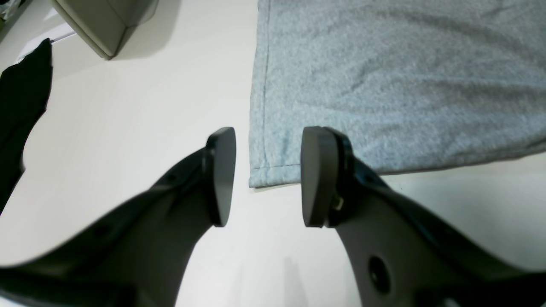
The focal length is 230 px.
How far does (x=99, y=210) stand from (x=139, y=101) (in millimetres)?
186

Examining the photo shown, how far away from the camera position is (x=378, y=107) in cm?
26.2

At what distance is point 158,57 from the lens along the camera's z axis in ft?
1.44

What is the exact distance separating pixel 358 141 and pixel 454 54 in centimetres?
15.5

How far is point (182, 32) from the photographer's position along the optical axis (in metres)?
0.46

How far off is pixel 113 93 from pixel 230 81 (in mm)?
245

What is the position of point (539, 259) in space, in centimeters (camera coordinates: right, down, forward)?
(19.7, 7.8, 16.9)

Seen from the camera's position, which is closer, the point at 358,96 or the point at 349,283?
the point at 349,283

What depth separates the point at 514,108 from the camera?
0.22 m

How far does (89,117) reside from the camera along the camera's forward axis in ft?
1.35

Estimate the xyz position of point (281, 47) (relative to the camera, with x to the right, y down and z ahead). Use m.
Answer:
(0.006, -0.165, 0.352)

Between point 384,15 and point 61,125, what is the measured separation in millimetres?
583

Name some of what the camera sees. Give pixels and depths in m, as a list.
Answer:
- black cloth [21,98]: 0.525 m
- T-shirt [384,85]: 0.273 m

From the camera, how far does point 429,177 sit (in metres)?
0.22

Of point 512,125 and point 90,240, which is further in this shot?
point 512,125

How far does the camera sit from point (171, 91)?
38.2 cm

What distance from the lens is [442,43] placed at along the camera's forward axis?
0.28 metres

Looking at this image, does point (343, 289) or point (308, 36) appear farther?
point (308, 36)
